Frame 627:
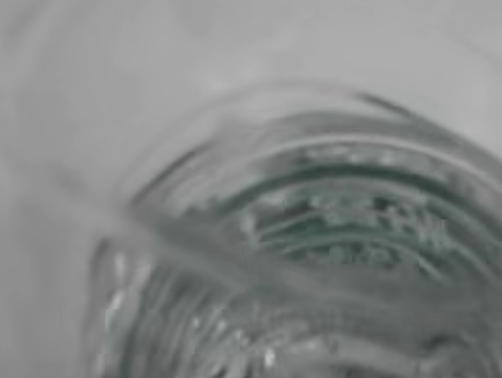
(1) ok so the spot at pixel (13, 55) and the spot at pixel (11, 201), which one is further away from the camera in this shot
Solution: The more distant is the spot at pixel (13, 55).
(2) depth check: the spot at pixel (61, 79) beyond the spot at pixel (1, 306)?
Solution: yes
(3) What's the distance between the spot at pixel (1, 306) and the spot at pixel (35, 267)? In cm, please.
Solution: ~1.4 centimeters
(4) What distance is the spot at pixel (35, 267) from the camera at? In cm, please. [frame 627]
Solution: Roughly 19.2 centimeters.
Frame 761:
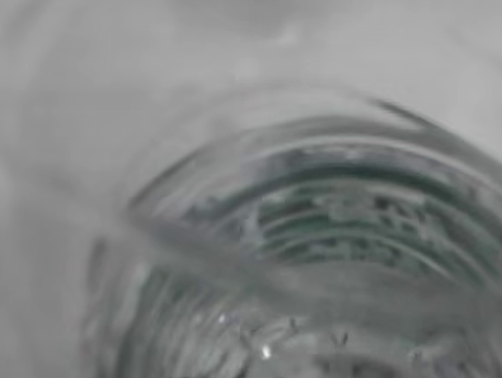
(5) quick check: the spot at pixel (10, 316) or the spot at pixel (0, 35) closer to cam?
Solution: The spot at pixel (10, 316) is the nearer one.
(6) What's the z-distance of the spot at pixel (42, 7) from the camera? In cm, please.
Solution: Around 27.7 centimeters.
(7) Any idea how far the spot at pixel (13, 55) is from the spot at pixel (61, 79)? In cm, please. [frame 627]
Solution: Roughly 2.3 centimeters in a straight line.
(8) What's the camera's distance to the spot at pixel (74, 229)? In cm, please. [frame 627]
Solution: Roughly 19.8 centimeters.
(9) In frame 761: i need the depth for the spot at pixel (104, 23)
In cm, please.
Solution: Roughly 27.4 centimeters from the viewpoint.
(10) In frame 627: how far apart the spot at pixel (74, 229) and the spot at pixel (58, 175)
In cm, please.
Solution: Around 2.3 centimeters, point to point.
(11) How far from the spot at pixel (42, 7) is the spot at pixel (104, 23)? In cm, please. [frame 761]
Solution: They're about 2.4 centimeters apart.
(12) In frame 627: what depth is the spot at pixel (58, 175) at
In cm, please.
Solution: That's 21.3 centimeters.
